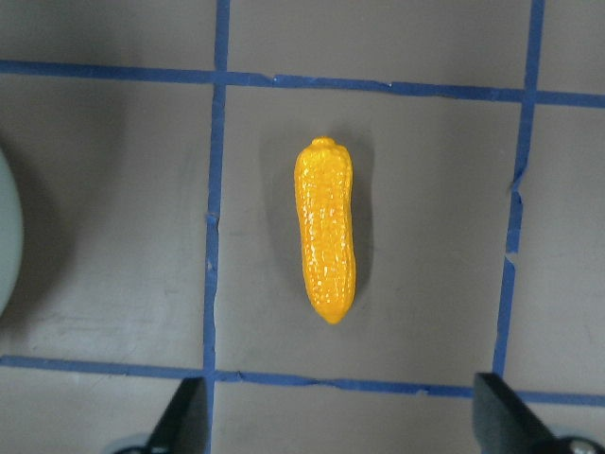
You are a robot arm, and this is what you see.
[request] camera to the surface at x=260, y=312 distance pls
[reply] 35.5 centimetres.
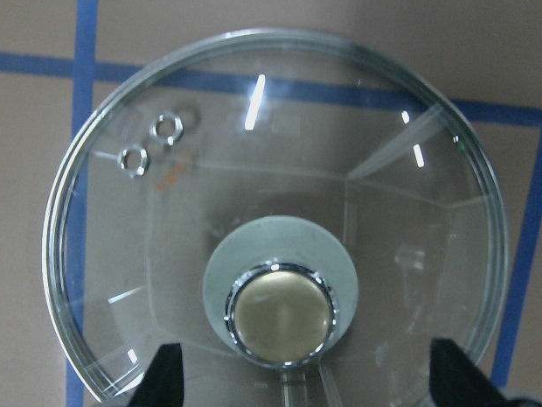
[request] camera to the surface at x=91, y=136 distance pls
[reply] 20.6 centimetres.
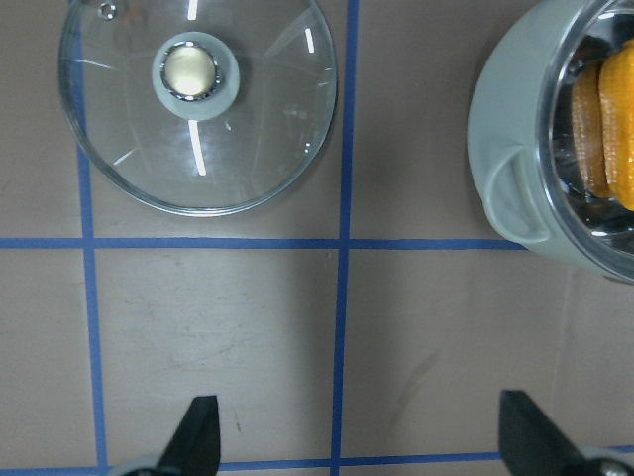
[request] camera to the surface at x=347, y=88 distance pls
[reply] 42.1 centimetres.
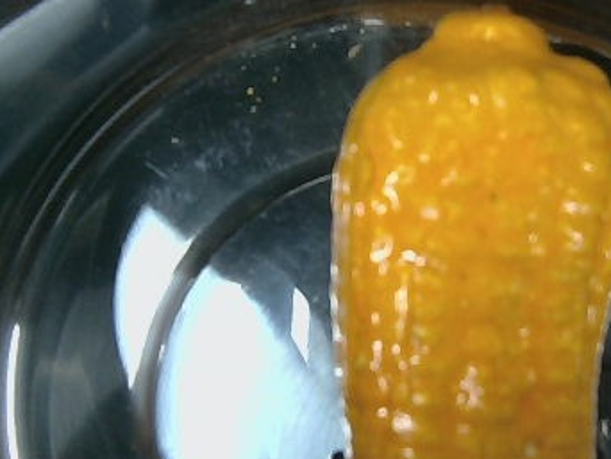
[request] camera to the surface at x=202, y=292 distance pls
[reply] 19.8 centimetres.
